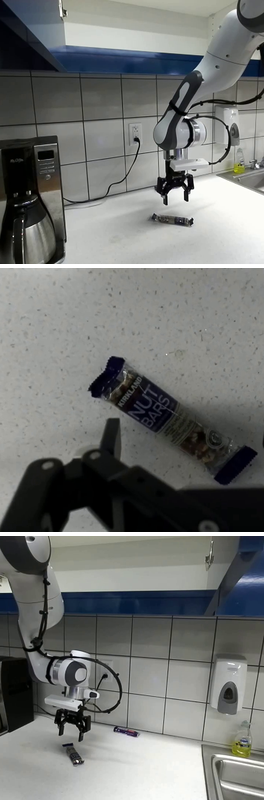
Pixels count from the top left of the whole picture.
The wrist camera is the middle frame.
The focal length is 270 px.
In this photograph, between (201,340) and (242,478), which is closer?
(201,340)

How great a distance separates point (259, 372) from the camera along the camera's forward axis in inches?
9.63

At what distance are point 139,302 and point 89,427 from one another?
12.1 centimetres

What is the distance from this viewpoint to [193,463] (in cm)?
26.6

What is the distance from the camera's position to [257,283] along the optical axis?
22.6 cm

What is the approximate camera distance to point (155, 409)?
0.754 feet

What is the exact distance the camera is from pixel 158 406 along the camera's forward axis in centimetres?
22.9

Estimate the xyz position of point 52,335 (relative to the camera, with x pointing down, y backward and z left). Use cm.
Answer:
(-5.6, -23.2, 6.8)

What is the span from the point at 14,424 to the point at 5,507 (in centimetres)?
8.6

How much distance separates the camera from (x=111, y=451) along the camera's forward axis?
0.12 m

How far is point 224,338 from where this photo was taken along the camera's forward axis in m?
0.24

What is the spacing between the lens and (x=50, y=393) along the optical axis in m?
0.24

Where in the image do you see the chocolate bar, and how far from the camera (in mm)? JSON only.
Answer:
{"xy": [170, 419], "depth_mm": 232}

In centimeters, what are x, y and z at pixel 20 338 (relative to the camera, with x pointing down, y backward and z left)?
(-5.2, -23.2, 9.5)

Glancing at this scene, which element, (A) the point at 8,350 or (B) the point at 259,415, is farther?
(B) the point at 259,415

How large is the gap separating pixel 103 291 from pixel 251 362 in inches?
5.79

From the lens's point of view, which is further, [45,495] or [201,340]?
[201,340]

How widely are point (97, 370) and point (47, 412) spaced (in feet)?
0.20
